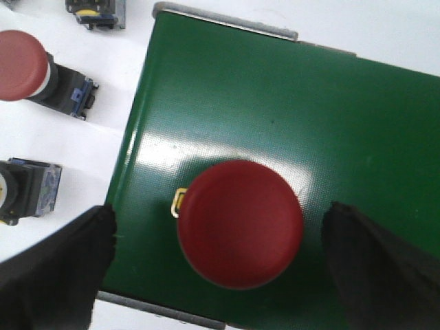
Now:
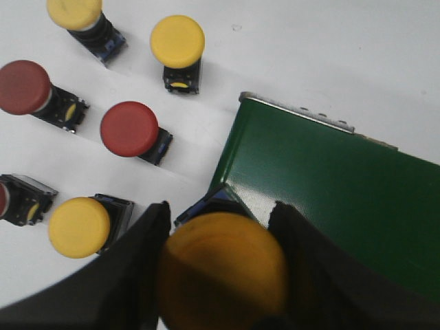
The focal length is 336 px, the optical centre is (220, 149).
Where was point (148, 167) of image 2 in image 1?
[73, 123]
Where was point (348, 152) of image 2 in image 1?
[295, 66]
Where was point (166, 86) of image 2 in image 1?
[79, 21]
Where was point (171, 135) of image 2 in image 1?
[90, 80]
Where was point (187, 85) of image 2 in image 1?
[96, 12]
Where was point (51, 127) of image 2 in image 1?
out of view
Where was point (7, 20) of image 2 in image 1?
out of view
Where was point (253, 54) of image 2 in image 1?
out of view
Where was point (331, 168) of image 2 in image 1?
[273, 89]
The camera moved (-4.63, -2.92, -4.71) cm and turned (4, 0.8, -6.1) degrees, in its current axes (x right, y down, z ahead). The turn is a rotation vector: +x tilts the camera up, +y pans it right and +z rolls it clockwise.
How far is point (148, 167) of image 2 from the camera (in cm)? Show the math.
In image 1: (73, 123)
Lens distortion: small
Without the rotation = (73, 123) rotated by (-4, -0.8, 6.1) degrees = (70, 131)
Disparity in x = 70 - 148 = -78 px
Pixels from centre = 70 - 220 = -150 px
Depth = (focal length × move right - pixels from centre × move ahead) / disparity = (336 × (-4.63) - (-150) × (-4.71)) / (-78) = (-1555.68 - 706.5) / (-78) = -2262.18 / (-78) = 29.0 cm
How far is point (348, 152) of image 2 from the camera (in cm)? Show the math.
In image 1: (295, 66)
Lens distortion: small
Without the rotation = (295, 66) rotated by (-4, -0.8, 6.1) degrees = (296, 99)
Disparity in y = 99 - 152 = -53 px
Pixels from centre = 99 - 149 = -50 px
Depth = (focal length × move down - pixels from centre × move ahead) / disparity = (336 × (-2.92) - (-50) × (-4.71)) / (-53) = (-981.12 - 235.5) / (-53) = -1216.62 / (-53) = 23.0 cm
